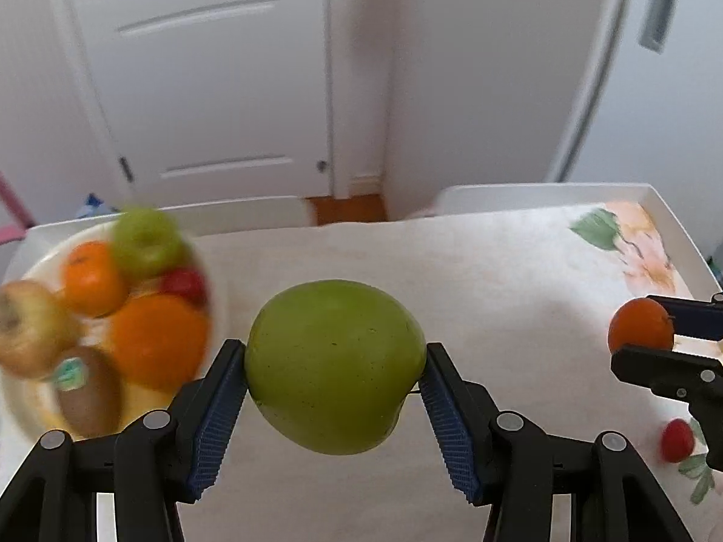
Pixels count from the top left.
In a camera coordinate system whose z axis points into the scene, would the small red fruit near (x=187, y=283) sit at a higher z than the big green apple near (x=335, y=354)?
a: no b: yes
b
Which direction, right or left, should a viewer glance to move from the big green apple near (x=335, y=354) over to the small red fruit near (x=187, y=283) in this picture?
a: left b: right
a
Which of the small red fruit near (x=187, y=283) or the big green apple near (x=335, y=354) would come nearer the other if slid leftward in the camera's view?
a: the big green apple b: the small red fruit
a
Would the big green apple near (x=335, y=354) need a longer hook than the small red fruit near (x=187, y=283) to pull it in to the camera?
a: yes b: no
b
